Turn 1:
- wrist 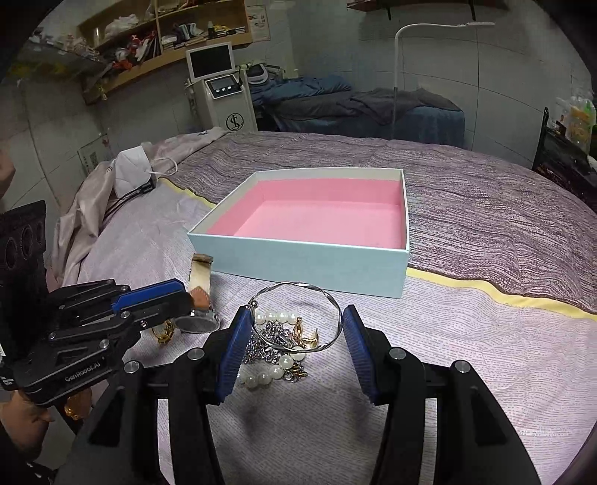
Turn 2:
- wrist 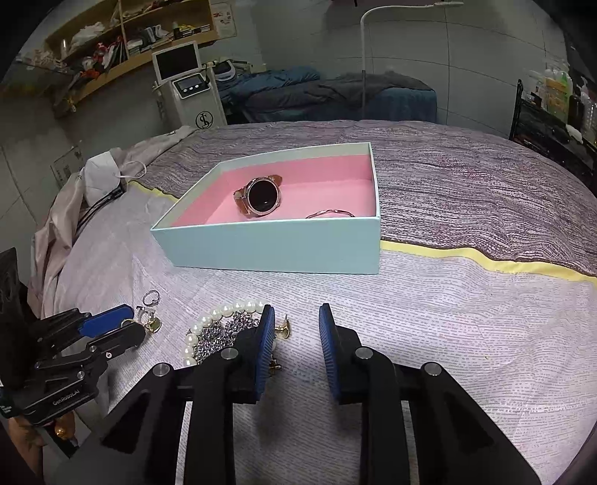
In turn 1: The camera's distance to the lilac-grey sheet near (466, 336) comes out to 12.1 cm.
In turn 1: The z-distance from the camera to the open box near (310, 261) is 17.0 cm.
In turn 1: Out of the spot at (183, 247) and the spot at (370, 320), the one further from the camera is the spot at (183, 247).
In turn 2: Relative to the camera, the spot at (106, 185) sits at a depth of 37.3 cm.
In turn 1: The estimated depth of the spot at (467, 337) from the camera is 12.0 cm.
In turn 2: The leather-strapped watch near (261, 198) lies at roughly 23.8 cm from the camera.
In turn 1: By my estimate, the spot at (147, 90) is 122.8 cm from the camera.
